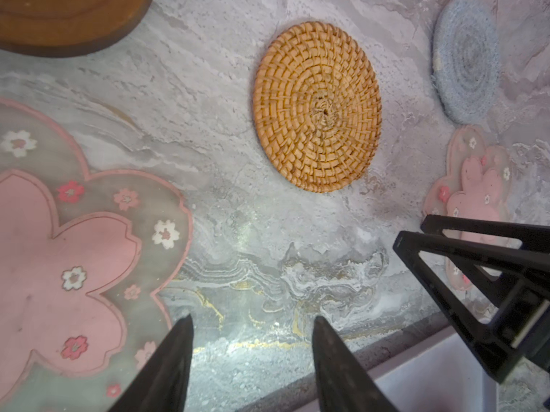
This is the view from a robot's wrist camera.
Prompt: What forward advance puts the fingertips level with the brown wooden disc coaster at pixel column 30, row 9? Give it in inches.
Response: 2.5in

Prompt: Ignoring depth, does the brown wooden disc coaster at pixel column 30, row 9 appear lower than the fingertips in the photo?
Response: no

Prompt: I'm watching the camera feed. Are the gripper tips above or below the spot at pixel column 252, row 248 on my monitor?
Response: below

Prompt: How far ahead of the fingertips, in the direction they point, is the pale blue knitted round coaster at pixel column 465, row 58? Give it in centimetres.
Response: 19.8cm

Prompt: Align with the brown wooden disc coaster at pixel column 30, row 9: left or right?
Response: left

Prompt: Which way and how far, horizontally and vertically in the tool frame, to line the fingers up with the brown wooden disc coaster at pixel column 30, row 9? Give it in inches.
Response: left 3.7in, up 4.1in

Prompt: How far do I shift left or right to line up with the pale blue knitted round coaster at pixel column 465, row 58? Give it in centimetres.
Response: right 20.2cm

